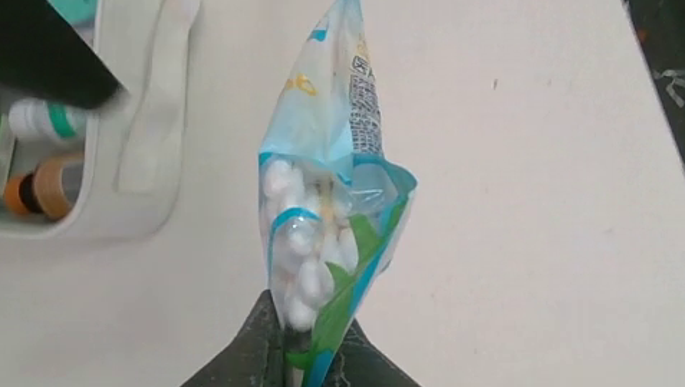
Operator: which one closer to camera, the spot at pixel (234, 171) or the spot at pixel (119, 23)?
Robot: spot at pixel (119, 23)
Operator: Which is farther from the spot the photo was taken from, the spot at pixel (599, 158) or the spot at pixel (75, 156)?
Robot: spot at pixel (75, 156)
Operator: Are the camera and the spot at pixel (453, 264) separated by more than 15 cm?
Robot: yes
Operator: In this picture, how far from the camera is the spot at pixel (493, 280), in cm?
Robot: 33.0
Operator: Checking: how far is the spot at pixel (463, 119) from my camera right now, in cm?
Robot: 34.0
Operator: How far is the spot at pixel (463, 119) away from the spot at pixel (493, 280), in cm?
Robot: 8.7
